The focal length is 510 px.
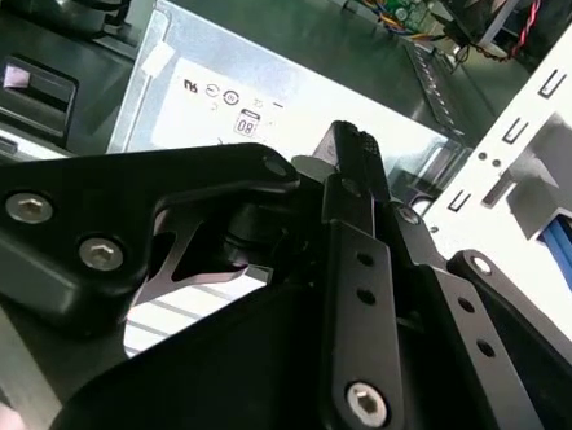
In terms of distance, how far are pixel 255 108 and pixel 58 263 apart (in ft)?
0.505

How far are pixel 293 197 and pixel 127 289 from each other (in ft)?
0.169

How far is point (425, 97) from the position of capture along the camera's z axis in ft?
0.818

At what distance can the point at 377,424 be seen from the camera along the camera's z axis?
61 millimetres

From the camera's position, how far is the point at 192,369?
6.9cm

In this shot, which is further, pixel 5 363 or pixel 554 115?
pixel 554 115

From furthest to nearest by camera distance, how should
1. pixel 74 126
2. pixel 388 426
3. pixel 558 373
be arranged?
pixel 74 126
pixel 558 373
pixel 388 426

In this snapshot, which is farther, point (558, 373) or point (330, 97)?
point (330, 97)

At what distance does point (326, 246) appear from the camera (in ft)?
0.309

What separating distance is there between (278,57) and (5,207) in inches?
5.73

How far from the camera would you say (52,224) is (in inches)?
2.96

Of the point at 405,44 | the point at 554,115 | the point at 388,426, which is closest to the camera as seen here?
the point at 388,426

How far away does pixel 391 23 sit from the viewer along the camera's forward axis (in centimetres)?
27.7

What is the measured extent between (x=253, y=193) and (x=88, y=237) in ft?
0.126

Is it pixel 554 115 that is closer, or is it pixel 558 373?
pixel 558 373

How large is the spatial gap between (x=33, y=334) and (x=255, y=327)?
0.102ft

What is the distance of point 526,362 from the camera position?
0.094 metres

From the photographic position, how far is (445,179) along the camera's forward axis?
220 millimetres

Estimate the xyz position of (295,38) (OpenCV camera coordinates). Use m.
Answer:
(0.004, -0.080, 0.228)

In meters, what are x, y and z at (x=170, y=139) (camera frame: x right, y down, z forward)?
(-0.050, -0.033, 0.225)

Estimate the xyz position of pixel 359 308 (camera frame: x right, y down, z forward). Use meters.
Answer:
(0.011, 0.014, 0.079)

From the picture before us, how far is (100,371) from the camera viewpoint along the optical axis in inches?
2.78

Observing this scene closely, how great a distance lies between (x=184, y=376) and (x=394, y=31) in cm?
28.3
